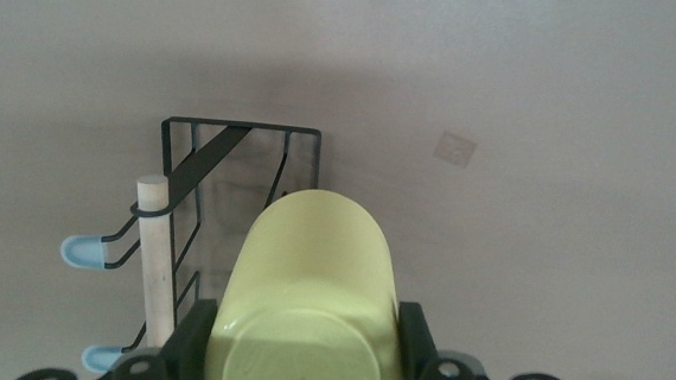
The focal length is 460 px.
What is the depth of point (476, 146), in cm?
37.1
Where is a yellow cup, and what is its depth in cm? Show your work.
Pixel: (303, 353)
Edges: (218, 314), (395, 314)
Span in pixels = 395 - 218 = 177 px
Physical span ≈ 5.4 cm
Depth = focal length * physical span / span in pixels = 460 * 5.4 / 177 = 14.0 cm
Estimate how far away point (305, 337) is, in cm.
13.0
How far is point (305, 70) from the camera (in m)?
0.361
